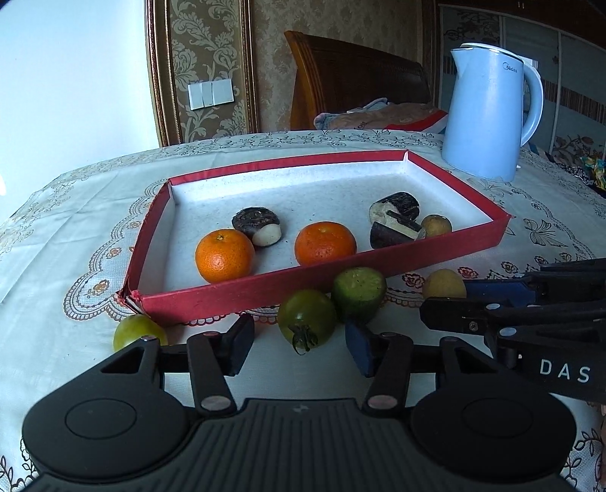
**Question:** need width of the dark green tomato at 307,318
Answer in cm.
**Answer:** 3.3 cm.

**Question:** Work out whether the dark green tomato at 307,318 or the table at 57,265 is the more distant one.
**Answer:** The table.

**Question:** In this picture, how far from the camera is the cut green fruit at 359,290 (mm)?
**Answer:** 159 mm.

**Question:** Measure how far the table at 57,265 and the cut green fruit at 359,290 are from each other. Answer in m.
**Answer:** 0.305 m.

